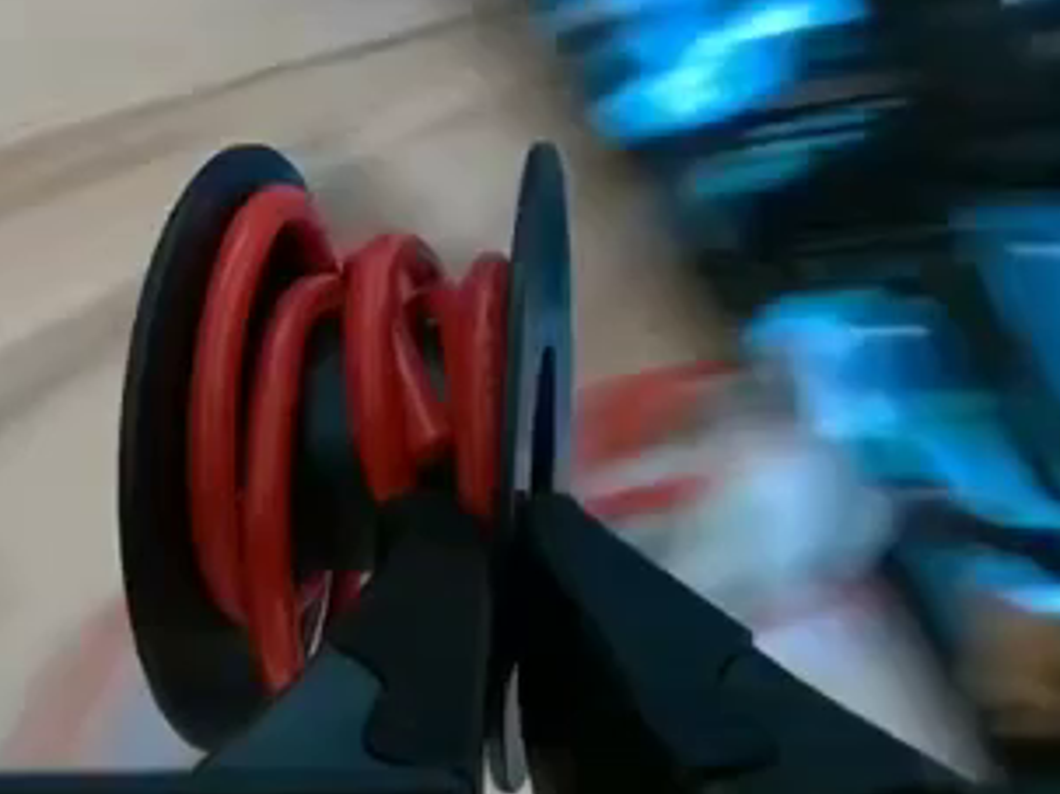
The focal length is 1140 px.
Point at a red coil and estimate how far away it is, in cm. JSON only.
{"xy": [386, 292], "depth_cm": 11.2}
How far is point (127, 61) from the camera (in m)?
0.361
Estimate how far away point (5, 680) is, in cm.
21.6
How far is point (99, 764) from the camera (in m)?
0.223
